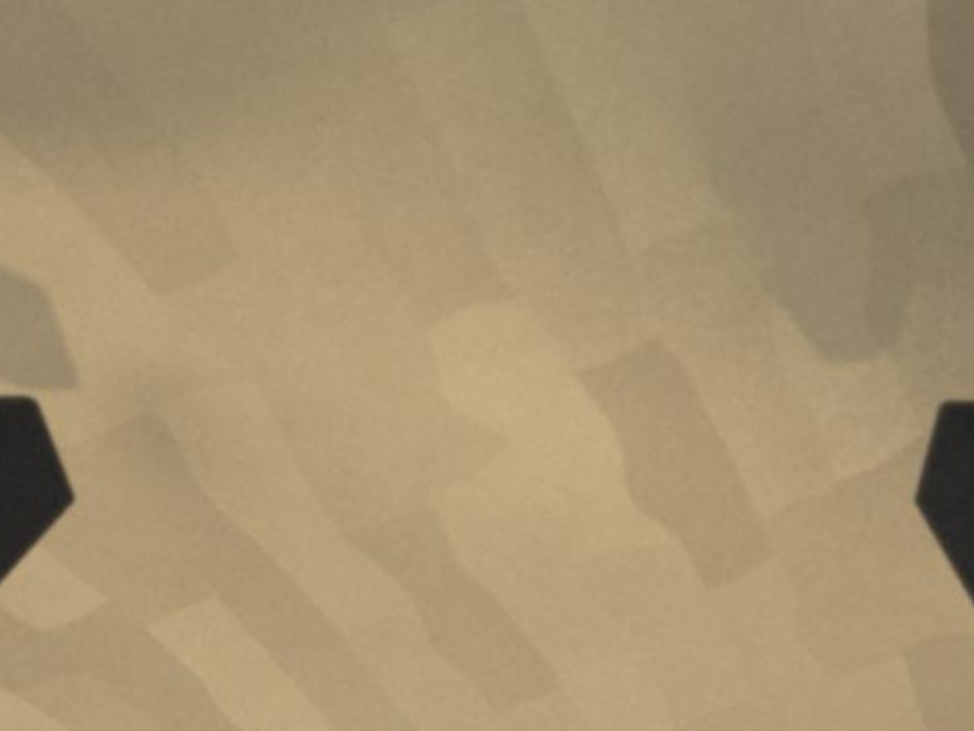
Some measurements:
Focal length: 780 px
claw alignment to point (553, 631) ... right 0.5 centimeters, then down 5.2 centimeters
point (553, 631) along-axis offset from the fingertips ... 2.1 centimeters
